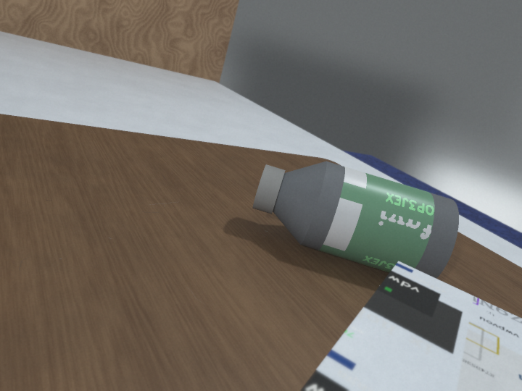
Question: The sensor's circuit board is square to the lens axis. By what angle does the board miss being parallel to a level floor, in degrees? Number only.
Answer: 72

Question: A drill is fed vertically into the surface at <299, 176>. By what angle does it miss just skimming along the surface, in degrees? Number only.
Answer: 48

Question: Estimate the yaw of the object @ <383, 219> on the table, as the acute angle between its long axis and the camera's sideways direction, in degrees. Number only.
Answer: 7

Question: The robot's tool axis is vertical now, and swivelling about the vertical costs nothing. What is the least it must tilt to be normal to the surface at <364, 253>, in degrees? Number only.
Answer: 61

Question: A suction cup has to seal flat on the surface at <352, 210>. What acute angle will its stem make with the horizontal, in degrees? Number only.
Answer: 23

